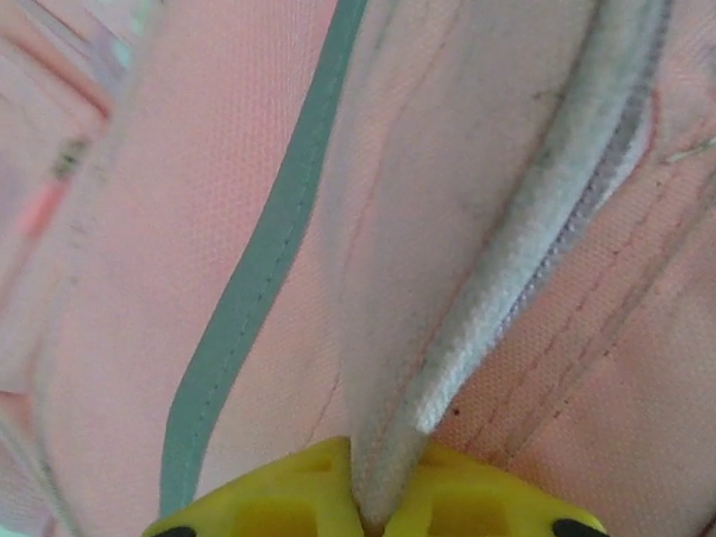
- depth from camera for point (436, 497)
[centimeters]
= 7.1
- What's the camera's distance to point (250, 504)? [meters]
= 0.070
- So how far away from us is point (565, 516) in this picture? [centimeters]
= 6.5
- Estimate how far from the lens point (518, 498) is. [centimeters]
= 6.9
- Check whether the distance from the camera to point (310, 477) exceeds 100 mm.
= Nope
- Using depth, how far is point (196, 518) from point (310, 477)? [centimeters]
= 1.6
